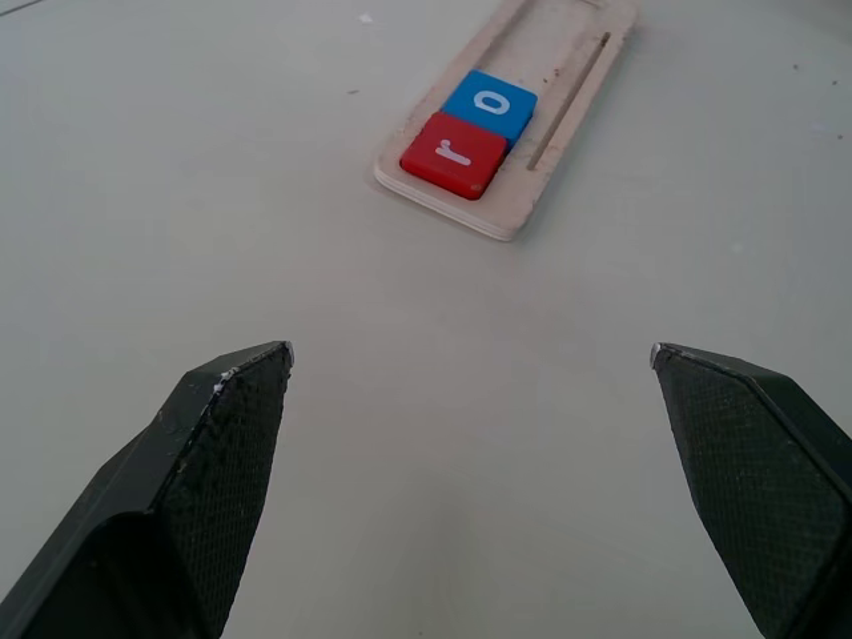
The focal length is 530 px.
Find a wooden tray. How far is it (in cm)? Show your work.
Position in the image: (551, 47)
Edges: (451, 63), (575, 130)
Size in the image = sqrt((575 - 451)^2 + (130 - 63)^2) = 141 px
Actual size ≈ 5.9 cm
Depth = focal length * actual size / size in the image = 530 * 5.9 / 141 = 22.2 cm
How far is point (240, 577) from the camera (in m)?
0.07
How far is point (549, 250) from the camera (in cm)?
17.8
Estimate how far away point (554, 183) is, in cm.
19.4
